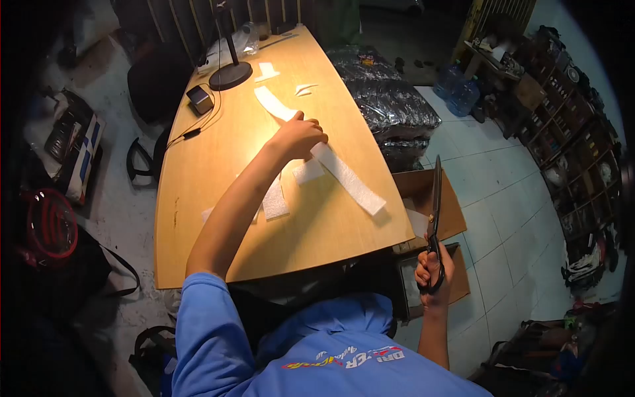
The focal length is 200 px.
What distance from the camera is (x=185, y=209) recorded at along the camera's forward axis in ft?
1.288

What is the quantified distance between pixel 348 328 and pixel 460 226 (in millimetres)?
770

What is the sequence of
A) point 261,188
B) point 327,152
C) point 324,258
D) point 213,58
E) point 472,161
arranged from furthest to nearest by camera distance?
point 472,161 → point 213,58 → point 327,152 → point 324,258 → point 261,188

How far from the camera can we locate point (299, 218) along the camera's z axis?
0.387m

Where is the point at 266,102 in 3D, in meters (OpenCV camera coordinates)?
(-0.157, -0.284, 0.504)

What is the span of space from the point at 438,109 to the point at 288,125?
2051 mm

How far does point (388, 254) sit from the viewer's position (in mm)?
734

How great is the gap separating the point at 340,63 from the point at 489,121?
83.48 inches

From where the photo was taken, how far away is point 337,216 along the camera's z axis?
0.389 meters

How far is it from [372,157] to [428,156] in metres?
1.281

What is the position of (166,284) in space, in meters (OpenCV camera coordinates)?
(-0.334, 0.173, 0.316)

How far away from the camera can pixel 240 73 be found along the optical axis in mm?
561

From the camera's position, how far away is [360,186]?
409 millimetres

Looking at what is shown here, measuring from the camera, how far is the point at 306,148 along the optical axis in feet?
1.184

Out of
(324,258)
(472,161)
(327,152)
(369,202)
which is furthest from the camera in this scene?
(472,161)

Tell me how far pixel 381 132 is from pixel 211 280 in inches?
28.74

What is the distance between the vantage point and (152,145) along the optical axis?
0.869 metres

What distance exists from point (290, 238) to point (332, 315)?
210 mm

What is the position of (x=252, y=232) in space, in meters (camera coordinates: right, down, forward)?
(-0.134, 0.056, 0.376)

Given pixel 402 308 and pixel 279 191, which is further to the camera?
pixel 402 308

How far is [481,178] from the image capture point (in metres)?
1.458

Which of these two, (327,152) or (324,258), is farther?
(327,152)

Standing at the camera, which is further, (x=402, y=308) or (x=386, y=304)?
(x=402, y=308)
